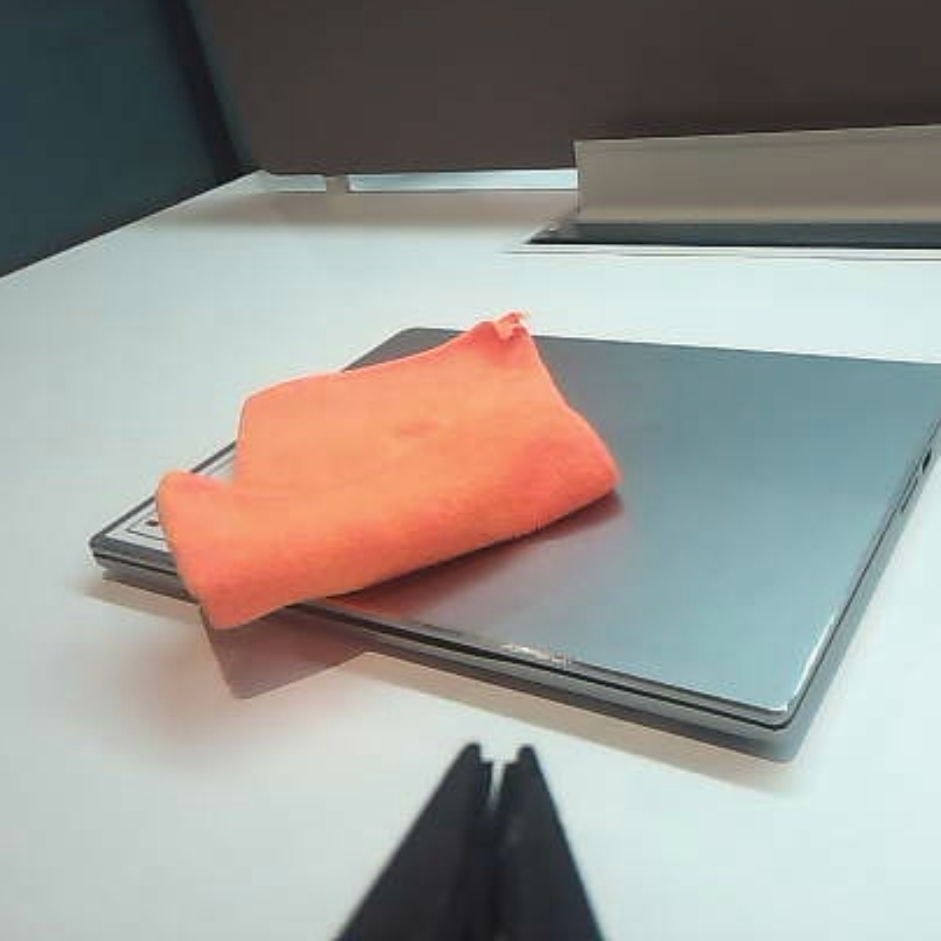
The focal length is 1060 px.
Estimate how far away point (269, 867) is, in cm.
30.6
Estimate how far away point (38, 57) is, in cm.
238.6
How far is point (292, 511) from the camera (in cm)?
38.0
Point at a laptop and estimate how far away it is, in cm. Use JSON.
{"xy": [692, 604], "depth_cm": 35.3}
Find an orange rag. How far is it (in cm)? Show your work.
Pixel: (378, 473)
Edge pixels: (168, 536), (567, 405)
Span in the image = sqrt((567 - 168)**2 + (536 - 405)**2) = 420 px
True span ~ 15.4 cm
Distance from the camera = focal length * true span / span in the image = 1060 * 15.4 / 420 = 38.9 cm
